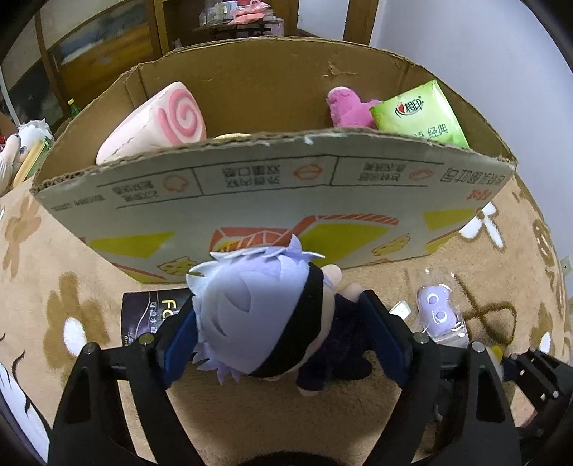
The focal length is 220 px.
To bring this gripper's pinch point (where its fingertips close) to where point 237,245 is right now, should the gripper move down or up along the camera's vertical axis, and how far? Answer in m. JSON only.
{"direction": "up", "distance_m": 0.030}

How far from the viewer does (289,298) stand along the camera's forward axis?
3.36 inches

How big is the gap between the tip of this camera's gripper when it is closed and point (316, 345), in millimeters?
43

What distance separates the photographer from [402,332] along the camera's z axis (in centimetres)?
7.3

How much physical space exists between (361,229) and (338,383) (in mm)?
96

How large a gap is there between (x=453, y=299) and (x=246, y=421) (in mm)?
177

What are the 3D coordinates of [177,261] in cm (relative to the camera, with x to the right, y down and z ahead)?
(-5.6, 1.5, 10.8)

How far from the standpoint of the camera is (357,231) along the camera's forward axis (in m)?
0.100

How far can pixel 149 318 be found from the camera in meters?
0.106

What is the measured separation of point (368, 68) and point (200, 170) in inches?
7.16

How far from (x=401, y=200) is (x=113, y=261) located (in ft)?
0.493

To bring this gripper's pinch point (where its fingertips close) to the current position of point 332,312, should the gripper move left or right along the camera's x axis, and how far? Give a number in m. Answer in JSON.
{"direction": "right", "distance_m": 0.024}

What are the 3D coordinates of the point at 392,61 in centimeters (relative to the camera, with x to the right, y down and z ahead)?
(9.7, -15.3, 13.3)

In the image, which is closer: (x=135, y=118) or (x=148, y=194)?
(x=148, y=194)

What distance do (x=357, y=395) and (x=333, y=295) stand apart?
0.249 ft

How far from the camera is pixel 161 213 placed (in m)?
0.069

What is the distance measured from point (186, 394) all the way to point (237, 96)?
8.93 inches

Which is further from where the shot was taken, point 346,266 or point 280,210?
point 346,266

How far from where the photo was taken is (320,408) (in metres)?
0.103

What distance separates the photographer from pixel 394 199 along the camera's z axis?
0.078 metres

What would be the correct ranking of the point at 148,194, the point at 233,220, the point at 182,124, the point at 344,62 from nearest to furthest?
1. the point at 148,194
2. the point at 233,220
3. the point at 182,124
4. the point at 344,62

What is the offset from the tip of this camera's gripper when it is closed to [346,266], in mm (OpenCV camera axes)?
(42, -13, 13)

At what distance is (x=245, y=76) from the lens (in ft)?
0.472

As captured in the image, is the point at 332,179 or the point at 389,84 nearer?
the point at 332,179

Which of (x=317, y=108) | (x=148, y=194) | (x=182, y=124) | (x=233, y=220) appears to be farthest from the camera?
(x=317, y=108)

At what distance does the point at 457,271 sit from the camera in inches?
5.84

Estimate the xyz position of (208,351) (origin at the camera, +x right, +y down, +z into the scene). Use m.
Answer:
(-0.037, 0.058, 0.094)
